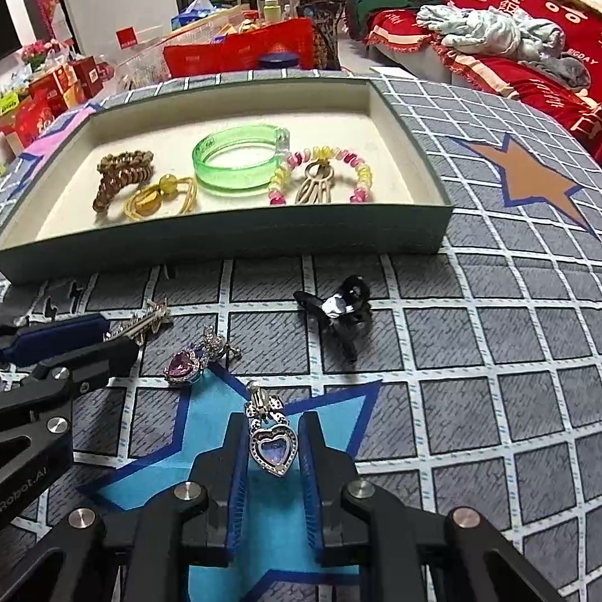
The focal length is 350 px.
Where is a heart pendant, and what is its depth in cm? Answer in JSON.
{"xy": [275, 445], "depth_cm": 12.6}
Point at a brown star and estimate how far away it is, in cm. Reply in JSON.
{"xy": [527, 181], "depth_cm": 22.0}
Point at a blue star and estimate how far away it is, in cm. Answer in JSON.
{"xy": [272, 552], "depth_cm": 11.5}
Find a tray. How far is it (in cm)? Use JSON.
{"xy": [48, 250], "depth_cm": 17.3}
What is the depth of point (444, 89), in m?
0.320
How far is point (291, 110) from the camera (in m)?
0.282
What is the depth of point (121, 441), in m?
0.141
